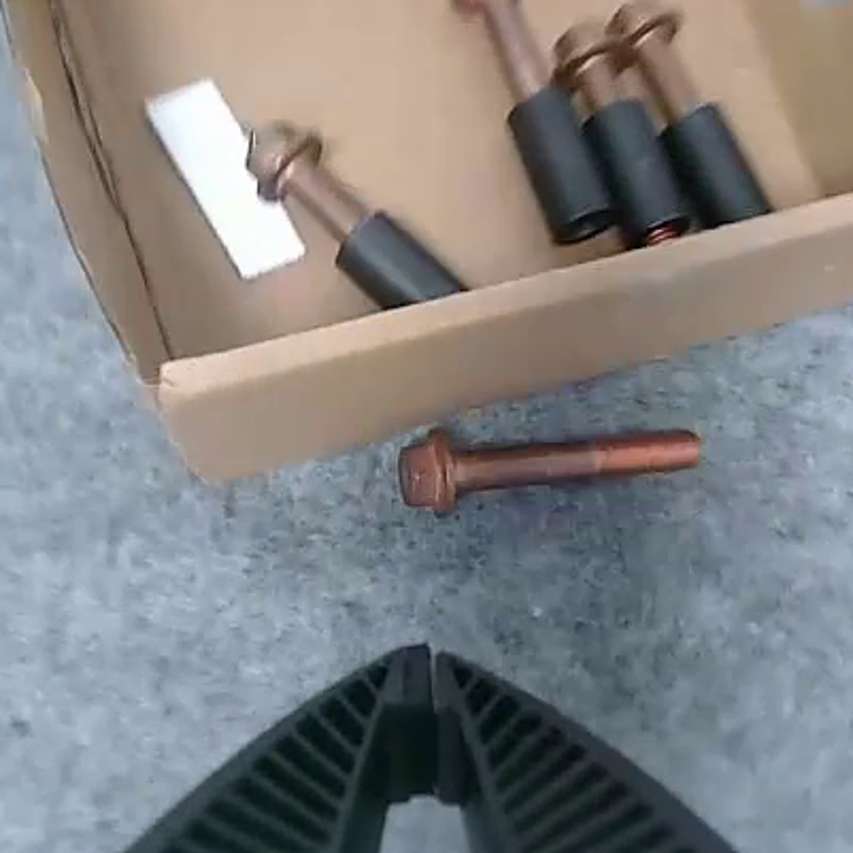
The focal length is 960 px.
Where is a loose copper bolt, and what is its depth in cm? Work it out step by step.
Location: (547, 460)
Opposite edges: (398, 471), (673, 471)
Span in pixels = 673 - 398 = 275 px
Real span ≈ 6.9 cm
Distance = focal length * real span / span in pixels = 960 * 6.9 / 275 = 24.1 cm
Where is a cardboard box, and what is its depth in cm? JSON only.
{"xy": [558, 343], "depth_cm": 20.2}
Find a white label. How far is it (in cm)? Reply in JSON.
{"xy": [222, 149], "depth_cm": 23.7}
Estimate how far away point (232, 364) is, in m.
0.16
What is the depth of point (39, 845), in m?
0.20
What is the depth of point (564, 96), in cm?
24.4
